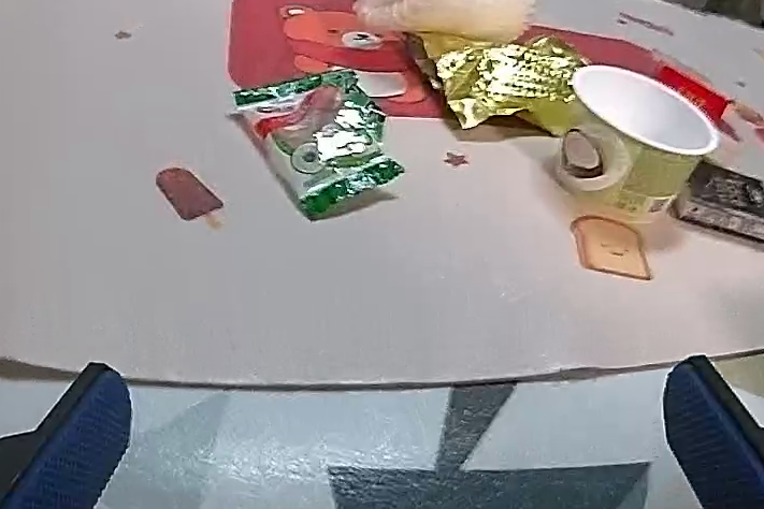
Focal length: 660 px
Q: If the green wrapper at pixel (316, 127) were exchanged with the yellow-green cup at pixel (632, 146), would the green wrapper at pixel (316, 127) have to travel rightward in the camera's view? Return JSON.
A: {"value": "yes"}
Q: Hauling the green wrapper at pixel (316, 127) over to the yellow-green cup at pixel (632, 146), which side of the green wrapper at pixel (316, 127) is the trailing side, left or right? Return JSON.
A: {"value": "left"}
